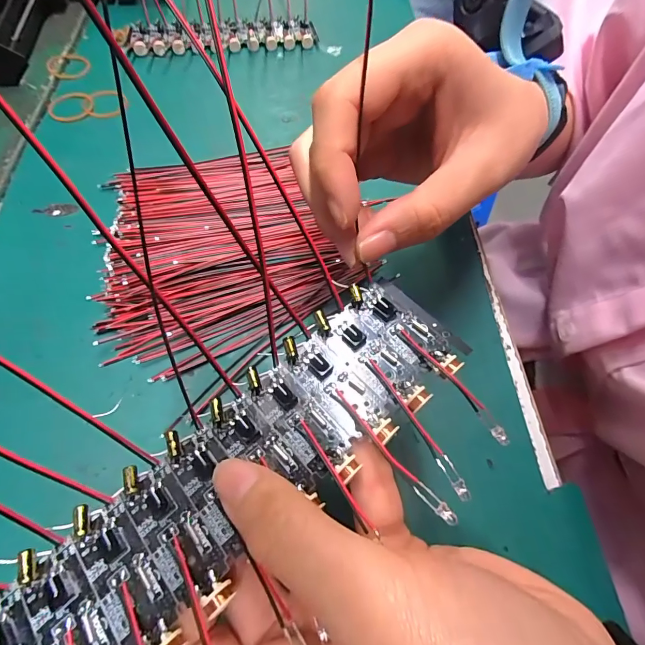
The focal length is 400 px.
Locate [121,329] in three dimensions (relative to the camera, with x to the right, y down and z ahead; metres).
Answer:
(-0.104, 0.003, 0.198)

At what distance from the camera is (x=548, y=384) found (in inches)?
11.77

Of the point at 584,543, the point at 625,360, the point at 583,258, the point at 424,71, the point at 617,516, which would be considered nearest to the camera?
the point at 424,71

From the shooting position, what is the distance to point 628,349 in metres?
0.195

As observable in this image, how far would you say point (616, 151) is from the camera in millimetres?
192

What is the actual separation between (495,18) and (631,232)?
0.120m

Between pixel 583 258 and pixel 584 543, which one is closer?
pixel 584 543

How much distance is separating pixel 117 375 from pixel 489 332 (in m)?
0.194

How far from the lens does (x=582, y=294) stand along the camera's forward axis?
22.4 centimetres

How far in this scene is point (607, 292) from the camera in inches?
8.31

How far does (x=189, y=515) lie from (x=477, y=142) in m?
0.155

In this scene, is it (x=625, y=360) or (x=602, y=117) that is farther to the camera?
(x=602, y=117)

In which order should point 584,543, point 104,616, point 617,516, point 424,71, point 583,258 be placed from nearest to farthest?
point 104,616 < point 424,71 < point 584,543 < point 583,258 < point 617,516

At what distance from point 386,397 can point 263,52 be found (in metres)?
0.336

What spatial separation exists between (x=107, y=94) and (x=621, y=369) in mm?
376

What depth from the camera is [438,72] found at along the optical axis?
0.421ft

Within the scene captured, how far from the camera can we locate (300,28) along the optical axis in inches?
13.63

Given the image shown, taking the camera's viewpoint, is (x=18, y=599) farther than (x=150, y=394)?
No

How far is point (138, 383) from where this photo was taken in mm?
191

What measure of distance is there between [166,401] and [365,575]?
131 millimetres

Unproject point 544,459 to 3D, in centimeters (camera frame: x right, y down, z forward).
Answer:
(10.2, 6.3, 19.4)

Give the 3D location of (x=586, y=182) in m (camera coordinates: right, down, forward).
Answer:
(0.134, -0.072, 0.208)

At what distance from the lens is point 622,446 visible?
0.704 feet
